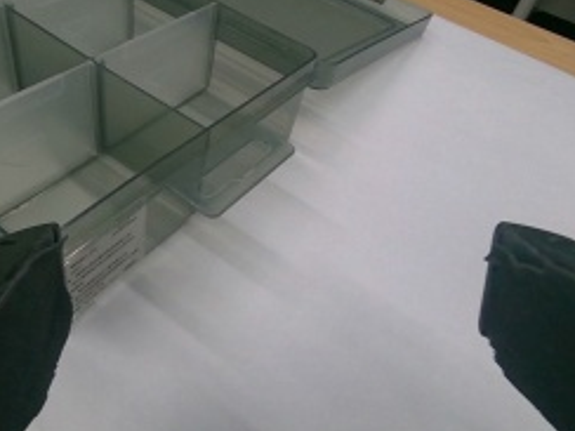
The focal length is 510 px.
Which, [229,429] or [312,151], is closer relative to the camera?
[229,429]

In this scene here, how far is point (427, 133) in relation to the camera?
0.801 feet

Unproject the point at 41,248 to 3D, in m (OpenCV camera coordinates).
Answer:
(-0.039, 0.005, 0.076)

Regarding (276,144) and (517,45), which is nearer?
(276,144)

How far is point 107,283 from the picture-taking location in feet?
0.49

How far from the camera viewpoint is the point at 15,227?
6.22 inches

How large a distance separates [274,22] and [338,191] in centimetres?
12.9

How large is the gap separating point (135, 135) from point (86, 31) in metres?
0.07

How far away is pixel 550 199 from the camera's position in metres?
0.23

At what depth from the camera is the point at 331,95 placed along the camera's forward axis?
0.25m

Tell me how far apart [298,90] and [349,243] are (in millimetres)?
58

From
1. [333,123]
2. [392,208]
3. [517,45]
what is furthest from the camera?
[517,45]

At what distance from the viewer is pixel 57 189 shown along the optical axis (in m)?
0.17

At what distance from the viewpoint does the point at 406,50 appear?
0.957ft

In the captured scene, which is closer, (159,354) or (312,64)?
(159,354)

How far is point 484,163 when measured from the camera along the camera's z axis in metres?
0.24

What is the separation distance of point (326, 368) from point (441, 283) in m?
0.06

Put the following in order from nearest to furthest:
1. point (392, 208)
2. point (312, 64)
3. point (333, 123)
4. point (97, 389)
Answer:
point (97, 389)
point (312, 64)
point (392, 208)
point (333, 123)

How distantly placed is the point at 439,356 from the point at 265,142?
86 mm

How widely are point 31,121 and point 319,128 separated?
0.406ft

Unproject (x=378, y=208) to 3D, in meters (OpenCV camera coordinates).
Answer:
(0.034, -0.003, 0.204)

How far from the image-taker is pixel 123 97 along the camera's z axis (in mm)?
161

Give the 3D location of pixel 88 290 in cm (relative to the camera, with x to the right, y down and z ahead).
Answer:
(-5.7, 2.2, 14.0)
